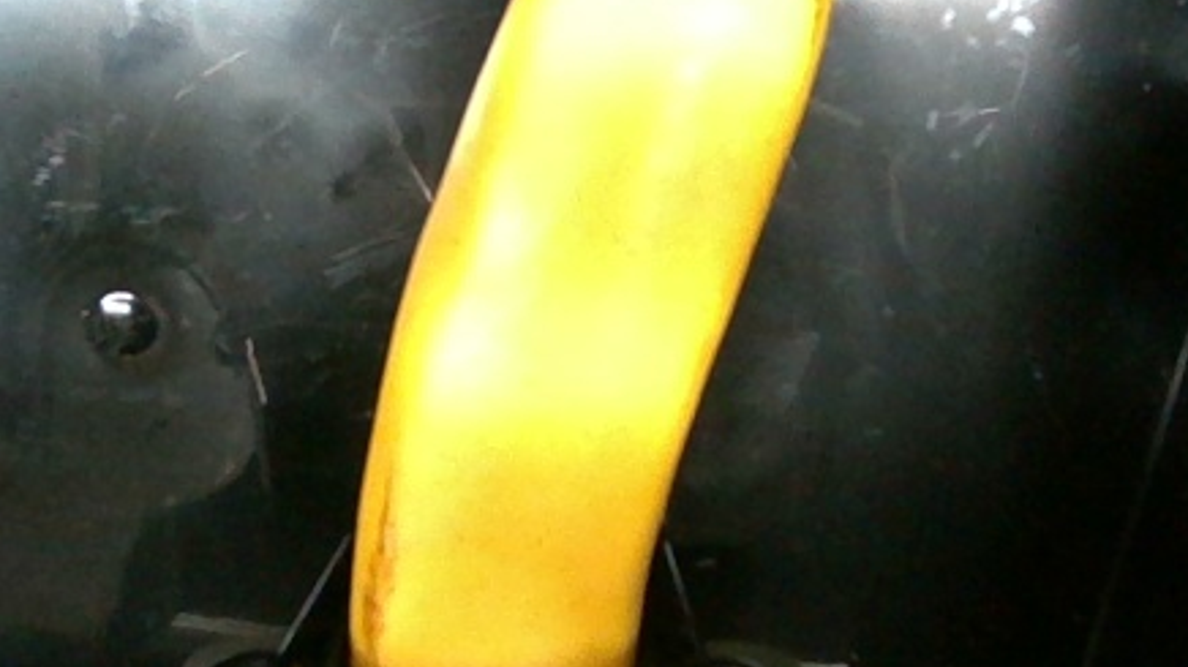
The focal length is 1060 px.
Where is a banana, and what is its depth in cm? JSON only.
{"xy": [647, 80], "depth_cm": 10.9}
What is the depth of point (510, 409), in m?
0.113
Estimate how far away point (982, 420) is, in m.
0.152
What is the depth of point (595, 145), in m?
0.109
